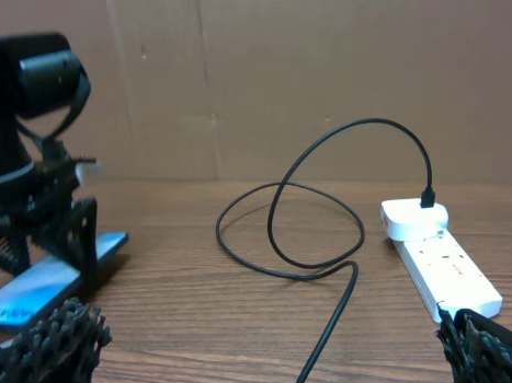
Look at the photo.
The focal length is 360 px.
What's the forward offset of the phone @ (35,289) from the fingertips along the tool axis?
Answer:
The gripper's remaining advance to be level with the phone @ (35,289) is 19.5 centimetres.
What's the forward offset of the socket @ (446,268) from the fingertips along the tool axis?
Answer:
The gripper's remaining advance to be level with the socket @ (446,268) is 22.0 centimetres.
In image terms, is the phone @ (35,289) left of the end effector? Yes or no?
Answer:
yes
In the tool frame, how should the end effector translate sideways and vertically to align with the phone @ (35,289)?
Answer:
The in-plane displacement from the gripper axis to the phone @ (35,289) amounts to 23.3 centimetres to the left and 15.0 centimetres down.
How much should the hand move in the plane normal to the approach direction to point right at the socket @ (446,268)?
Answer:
To line the gripper up with the socket @ (446,268) in its own frame, it should move 16.6 centimetres to the right and 14.2 centimetres down.
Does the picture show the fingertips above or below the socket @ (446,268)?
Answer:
The fingertips appear below the socket @ (446,268) in the picture.
